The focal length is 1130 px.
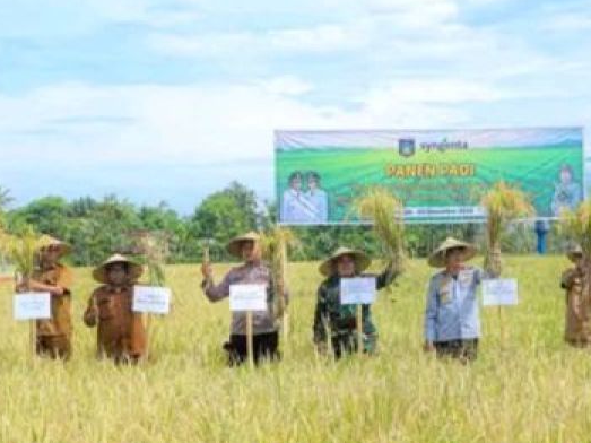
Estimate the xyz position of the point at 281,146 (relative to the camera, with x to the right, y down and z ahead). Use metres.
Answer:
(-0.37, -2.12, 32.03)

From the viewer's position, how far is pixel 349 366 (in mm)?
7690

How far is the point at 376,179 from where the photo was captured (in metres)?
33.0

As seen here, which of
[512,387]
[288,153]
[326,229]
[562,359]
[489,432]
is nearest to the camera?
[489,432]

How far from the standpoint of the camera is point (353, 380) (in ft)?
21.8

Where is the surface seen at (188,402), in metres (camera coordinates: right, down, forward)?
(-0.58, 0.99, 6.21)

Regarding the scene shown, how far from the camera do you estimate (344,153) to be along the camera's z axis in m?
32.5

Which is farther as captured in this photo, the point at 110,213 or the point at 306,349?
the point at 110,213

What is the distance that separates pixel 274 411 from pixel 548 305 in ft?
32.7

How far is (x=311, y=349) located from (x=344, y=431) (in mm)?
4472

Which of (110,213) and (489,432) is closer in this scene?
(489,432)

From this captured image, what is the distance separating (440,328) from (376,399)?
294 cm

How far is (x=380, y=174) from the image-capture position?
109 feet

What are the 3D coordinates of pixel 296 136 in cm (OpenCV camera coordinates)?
(4, -242, 3214)

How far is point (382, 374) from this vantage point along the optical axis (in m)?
7.05

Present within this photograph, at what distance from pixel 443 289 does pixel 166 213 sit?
1507 inches

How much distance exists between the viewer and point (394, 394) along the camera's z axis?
5.83 meters

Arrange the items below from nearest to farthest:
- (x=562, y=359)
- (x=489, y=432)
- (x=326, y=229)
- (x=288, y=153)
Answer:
(x=489, y=432), (x=562, y=359), (x=288, y=153), (x=326, y=229)

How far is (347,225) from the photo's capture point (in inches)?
1360

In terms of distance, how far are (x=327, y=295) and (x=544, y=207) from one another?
24.3 metres

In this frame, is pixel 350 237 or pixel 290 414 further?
pixel 350 237

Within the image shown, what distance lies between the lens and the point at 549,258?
32.5 metres

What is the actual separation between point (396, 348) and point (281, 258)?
1217 millimetres
